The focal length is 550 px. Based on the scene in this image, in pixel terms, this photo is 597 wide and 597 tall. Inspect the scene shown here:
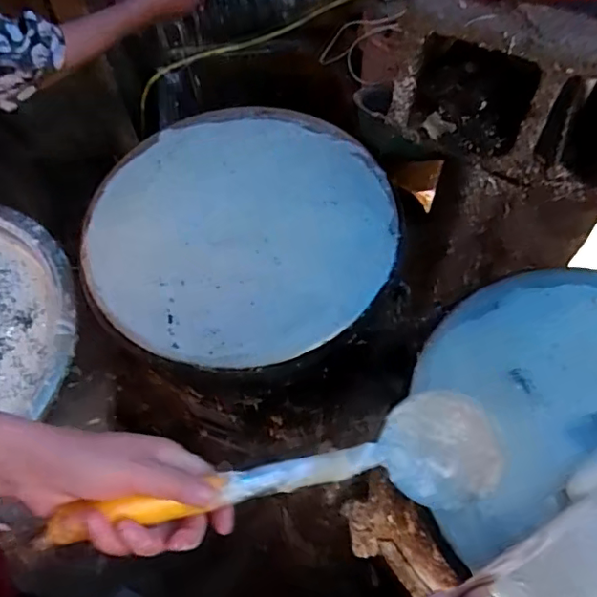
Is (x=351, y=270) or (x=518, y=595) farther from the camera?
(x=351, y=270)

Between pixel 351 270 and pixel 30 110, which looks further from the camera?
pixel 30 110

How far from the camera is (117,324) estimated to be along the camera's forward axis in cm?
61.6

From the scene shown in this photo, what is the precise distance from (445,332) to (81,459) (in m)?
0.401

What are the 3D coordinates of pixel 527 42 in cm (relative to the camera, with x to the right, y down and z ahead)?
(26.9, -30.1, 66.6)

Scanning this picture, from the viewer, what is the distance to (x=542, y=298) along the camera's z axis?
2.066ft

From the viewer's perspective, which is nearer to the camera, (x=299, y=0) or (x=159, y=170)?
(x=159, y=170)

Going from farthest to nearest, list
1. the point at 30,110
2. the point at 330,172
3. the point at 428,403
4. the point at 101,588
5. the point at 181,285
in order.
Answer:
the point at 30,110, the point at 101,588, the point at 330,172, the point at 181,285, the point at 428,403

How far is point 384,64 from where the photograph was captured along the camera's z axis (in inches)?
41.25

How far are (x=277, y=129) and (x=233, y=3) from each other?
0.593 metres

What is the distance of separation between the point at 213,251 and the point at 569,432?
1.377ft

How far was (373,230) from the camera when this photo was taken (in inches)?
26.05

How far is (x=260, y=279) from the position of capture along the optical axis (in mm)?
631

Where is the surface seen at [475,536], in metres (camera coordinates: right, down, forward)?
(0.161, 0.217, 0.505)

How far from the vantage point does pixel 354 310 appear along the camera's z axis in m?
0.617

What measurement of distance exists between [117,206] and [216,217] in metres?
0.141

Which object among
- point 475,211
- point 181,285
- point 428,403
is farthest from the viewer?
point 475,211

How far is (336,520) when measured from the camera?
1.299 metres

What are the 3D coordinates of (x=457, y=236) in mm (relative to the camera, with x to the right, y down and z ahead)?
(253, -99, 895)

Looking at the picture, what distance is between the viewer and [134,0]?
0.884 metres

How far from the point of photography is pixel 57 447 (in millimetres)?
358

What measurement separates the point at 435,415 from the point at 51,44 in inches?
27.83

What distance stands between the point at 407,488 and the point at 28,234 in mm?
678
